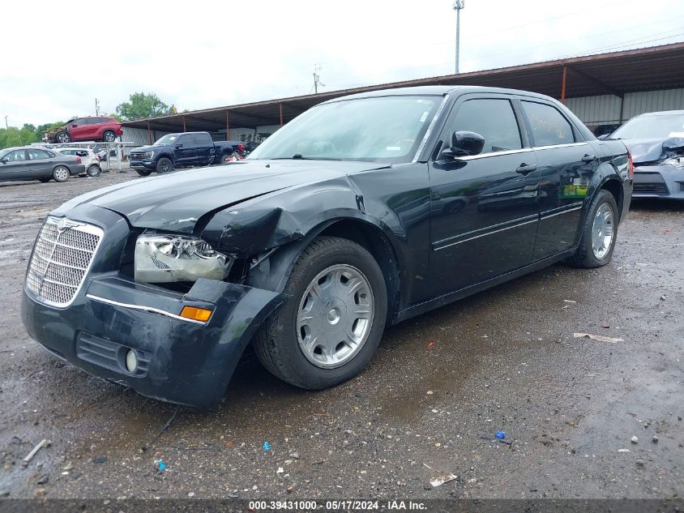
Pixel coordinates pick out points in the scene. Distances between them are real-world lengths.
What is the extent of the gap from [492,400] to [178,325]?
160 cm

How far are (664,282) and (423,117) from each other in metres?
2.96

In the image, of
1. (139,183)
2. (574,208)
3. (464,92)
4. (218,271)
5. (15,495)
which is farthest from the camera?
(574,208)

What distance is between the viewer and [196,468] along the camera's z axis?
91.3 inches

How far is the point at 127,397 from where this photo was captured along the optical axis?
294 centimetres

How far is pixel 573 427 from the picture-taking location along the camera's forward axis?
2632 mm

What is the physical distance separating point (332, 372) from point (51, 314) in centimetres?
141

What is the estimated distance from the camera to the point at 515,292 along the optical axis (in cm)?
483

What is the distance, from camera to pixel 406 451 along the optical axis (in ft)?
8.00

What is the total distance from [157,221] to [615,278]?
4.27 meters

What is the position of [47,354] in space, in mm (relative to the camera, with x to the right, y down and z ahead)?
(-1811, 603, 3516)

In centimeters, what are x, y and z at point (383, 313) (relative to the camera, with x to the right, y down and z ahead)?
(23, 32, 320)

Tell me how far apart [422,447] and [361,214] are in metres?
1.21

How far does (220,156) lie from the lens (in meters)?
25.9

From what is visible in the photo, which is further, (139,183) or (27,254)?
(27,254)

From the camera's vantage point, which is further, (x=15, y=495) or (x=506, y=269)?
(x=506, y=269)

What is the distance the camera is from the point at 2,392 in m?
3.03

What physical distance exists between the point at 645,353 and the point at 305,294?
7.20 ft

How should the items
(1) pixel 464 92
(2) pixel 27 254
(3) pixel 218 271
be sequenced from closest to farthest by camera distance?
(3) pixel 218 271 < (1) pixel 464 92 < (2) pixel 27 254

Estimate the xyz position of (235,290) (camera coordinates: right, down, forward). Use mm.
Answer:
(-468, 149, 2511)

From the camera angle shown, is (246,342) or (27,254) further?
(27,254)

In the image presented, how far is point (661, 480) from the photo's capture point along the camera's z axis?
7.28 ft

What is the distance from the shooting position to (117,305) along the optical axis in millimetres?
2527
